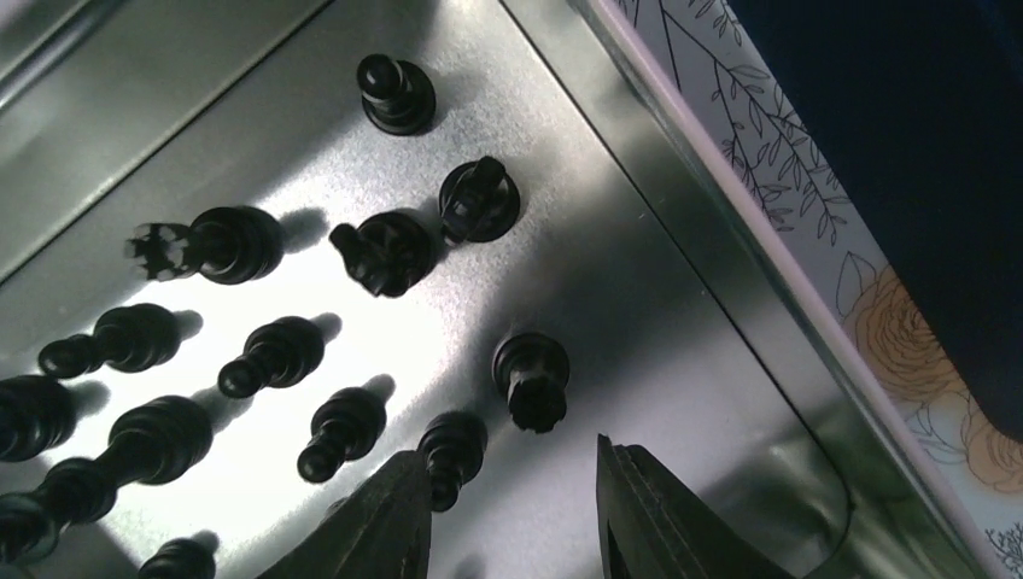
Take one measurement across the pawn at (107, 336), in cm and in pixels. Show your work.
True size ≈ 1.3 cm
Edges: (104, 313), (113, 367)
Size in pixels = √((113 - 104)² + (367 - 313)²) = 55 px
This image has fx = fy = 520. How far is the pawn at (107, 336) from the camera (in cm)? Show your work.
Distance = focal length × true size / size in pixels = 520 × 1.3 / 55 = 12.3 cm
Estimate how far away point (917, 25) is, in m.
0.12
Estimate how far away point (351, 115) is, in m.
0.12
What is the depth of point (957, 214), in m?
0.12
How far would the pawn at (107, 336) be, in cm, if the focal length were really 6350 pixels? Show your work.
Distance = focal length × true size / size in pixels = 6350 × 1.3 / 55 = 150.1 cm
